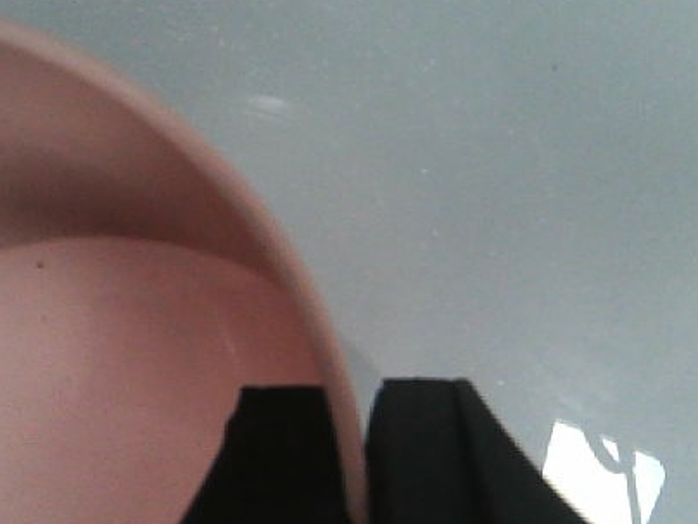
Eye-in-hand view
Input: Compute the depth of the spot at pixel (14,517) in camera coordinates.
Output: Around 16.0 centimetres.
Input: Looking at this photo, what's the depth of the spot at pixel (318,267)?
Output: Around 17.8 centimetres.
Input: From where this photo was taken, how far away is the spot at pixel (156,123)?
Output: Around 14.7 centimetres.
